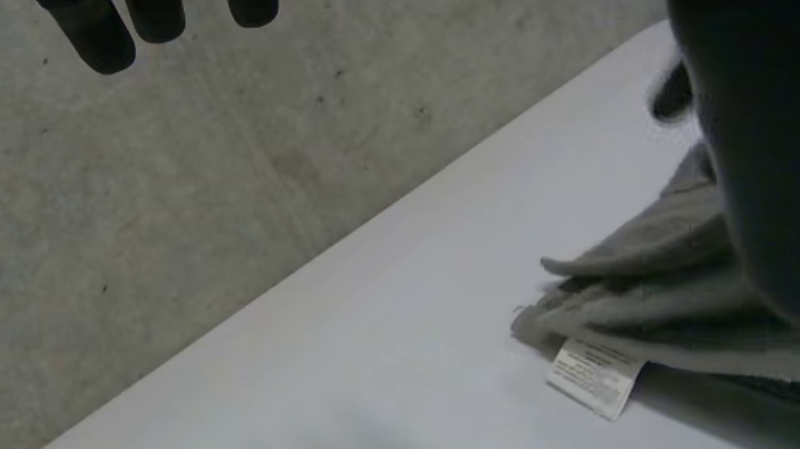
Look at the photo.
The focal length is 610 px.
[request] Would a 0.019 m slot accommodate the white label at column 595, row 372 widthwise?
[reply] nope
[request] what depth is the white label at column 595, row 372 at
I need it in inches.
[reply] approx. 10.8 in
